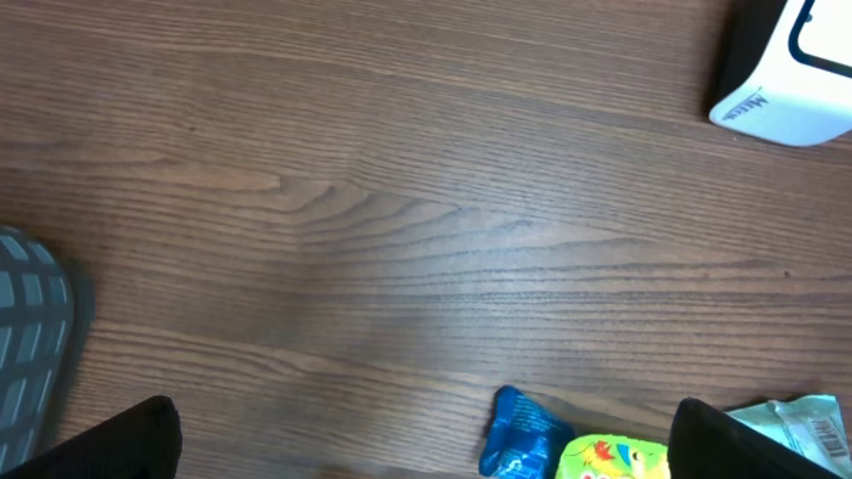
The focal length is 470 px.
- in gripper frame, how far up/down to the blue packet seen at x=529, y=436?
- down 17.2 cm
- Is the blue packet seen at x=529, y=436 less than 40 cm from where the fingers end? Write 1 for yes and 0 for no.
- 1
